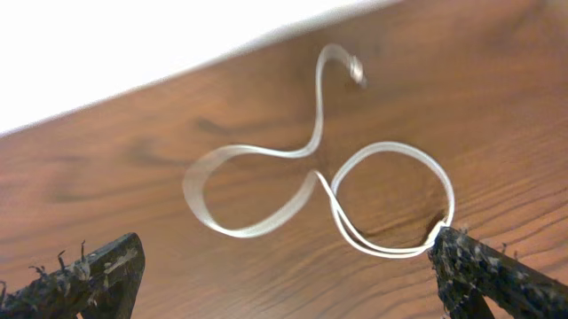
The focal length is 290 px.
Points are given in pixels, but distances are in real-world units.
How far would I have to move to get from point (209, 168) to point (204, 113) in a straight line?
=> approximately 2.4 in
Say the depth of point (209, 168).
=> approximately 11.8 in
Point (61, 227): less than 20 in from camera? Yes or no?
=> yes
